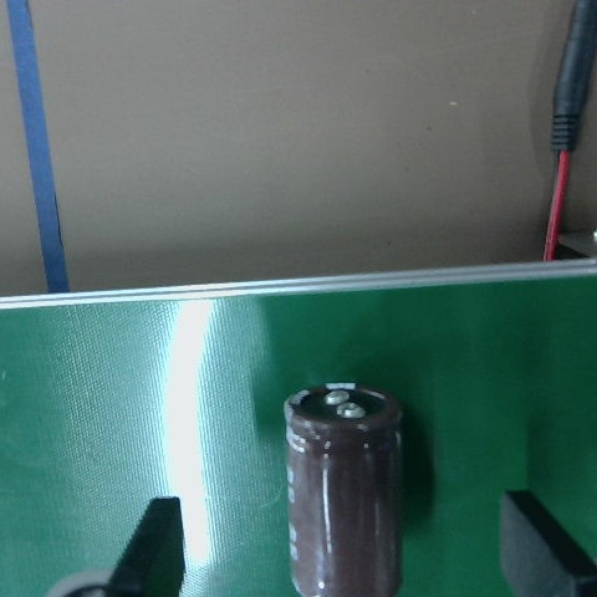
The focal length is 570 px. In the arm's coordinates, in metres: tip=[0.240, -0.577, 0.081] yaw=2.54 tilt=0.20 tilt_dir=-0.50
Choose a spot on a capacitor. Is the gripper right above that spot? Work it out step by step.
Capacitor: at (345, 498)
Spot straight below the gripper: (338, 510)
Error right in the image ≈ 0.002 m
Error up in the image ≈ 0.009 m
Image right, in the arm's axes = (cos(yaw), sin(yaw)) = (cos(2.54), sin(2.54)) = (-0.824, 0.566)
Image up, in the arm's axes = (-sin(yaw), cos(yaw)) = (-0.566, -0.824)
Move = error right · image right + error up · image up = 0.002 · (-0.824, 0.566) + 0.009 · (-0.566, -0.824) = (-0.007, -0.006) m
Target = tip + move = (0.240, -0.577) + (-0.007, -0.006) = (0.233, -0.583) m
Distance to move = √((-0.007)² + (-0.006)²) = 0.009 m
Lined up (within 0.02 m)? 0.009 < 0.02, so yes
